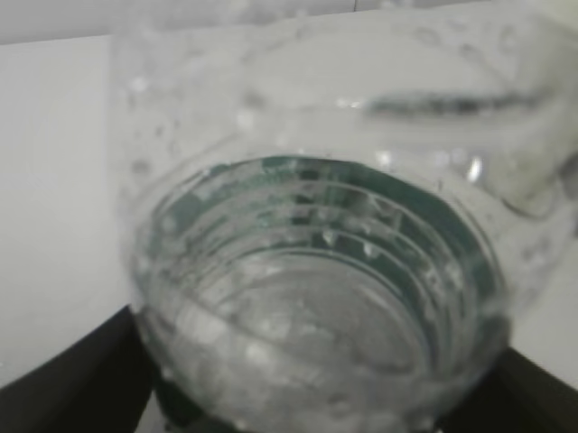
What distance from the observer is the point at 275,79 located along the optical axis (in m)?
0.317

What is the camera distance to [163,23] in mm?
392

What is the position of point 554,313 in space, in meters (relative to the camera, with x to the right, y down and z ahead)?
(0.099, 0.042, 0.167)

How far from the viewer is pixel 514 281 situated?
180 millimetres

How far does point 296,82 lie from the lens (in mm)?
316

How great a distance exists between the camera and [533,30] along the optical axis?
45.5cm

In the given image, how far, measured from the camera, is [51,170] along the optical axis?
215 mm

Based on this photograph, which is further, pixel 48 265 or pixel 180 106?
pixel 180 106

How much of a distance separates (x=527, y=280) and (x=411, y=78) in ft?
0.655

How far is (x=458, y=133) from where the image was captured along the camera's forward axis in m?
0.274

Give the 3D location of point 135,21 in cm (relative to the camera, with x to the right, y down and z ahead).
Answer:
(-13.1, -15.5, 38.4)

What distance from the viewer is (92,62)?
317 millimetres

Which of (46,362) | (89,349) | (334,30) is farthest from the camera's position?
(334,30)

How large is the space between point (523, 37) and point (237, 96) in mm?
309

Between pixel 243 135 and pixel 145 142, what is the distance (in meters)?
0.053

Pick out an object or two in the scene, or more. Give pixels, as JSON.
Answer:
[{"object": "bottle", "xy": [315, 298]}]

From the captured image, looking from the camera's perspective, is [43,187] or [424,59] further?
[424,59]

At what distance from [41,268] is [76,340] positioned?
0.125 ft
